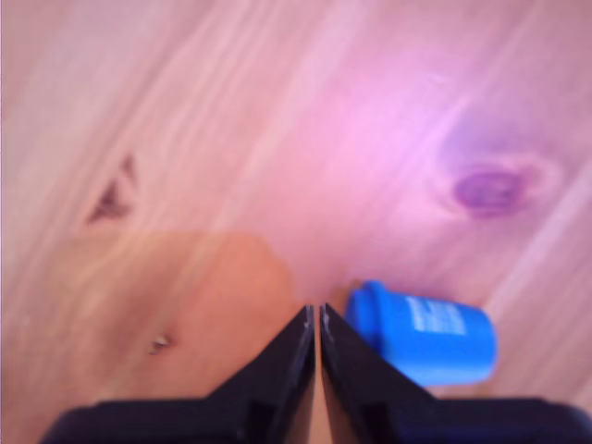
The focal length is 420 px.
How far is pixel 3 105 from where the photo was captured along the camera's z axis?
0.155m

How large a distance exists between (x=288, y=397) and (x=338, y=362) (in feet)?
0.057

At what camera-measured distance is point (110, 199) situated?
15.5 cm

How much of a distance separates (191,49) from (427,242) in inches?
4.33

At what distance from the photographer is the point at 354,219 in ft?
0.496

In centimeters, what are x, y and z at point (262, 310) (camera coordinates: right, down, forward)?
(-1.4, 3.1, 15.5)

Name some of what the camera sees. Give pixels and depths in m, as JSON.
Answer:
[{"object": "blue capsule", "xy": [425, 333], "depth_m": 0.126}]

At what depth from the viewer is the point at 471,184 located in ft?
0.488

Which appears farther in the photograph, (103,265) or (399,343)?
(103,265)

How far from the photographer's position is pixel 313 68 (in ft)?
0.489

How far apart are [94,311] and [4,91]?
0.088 meters

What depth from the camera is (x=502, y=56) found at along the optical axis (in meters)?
0.146

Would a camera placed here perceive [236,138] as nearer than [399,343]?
No

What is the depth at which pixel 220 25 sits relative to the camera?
150mm

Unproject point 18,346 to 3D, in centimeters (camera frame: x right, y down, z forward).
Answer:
(-10.7, 4.6, 15.9)

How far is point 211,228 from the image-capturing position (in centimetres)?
15.4

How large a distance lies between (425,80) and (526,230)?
0.211ft
